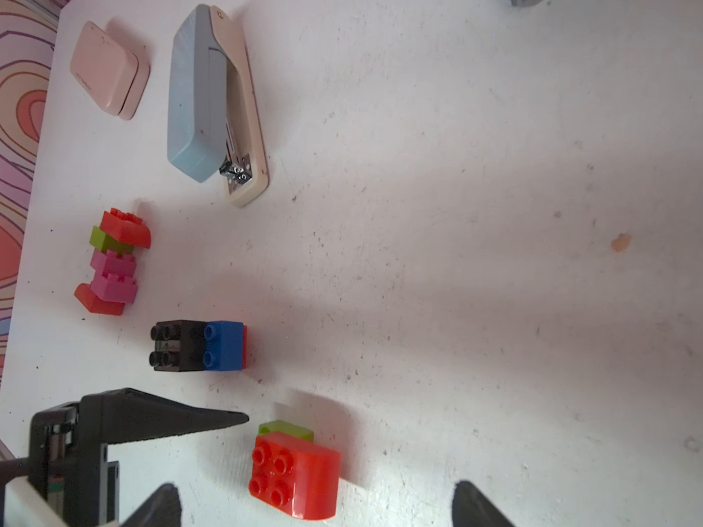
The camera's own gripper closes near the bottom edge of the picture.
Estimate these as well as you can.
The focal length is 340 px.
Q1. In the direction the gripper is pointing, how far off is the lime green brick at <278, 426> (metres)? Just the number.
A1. 0.112

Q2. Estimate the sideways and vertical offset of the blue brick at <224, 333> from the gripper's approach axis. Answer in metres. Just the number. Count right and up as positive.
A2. (-0.066, -0.032)

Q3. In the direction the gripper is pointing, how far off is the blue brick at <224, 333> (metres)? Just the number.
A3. 0.138

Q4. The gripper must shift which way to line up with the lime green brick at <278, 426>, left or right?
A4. left

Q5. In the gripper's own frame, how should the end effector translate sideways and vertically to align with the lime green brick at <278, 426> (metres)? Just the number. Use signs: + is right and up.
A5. (-0.029, -0.085)

